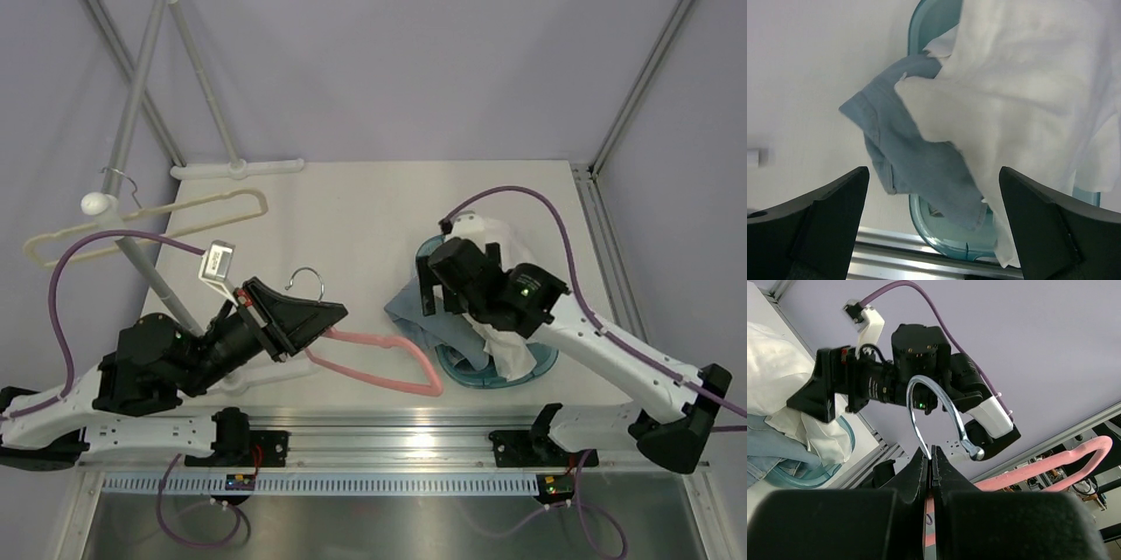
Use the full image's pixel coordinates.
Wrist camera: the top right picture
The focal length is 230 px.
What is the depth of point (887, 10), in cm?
36.5
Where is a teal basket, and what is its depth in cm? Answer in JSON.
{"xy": [946, 230], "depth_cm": 29.6}
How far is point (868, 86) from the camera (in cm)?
27.5
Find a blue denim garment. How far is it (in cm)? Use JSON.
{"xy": [916, 157], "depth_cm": 26.8}
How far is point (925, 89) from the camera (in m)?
0.212
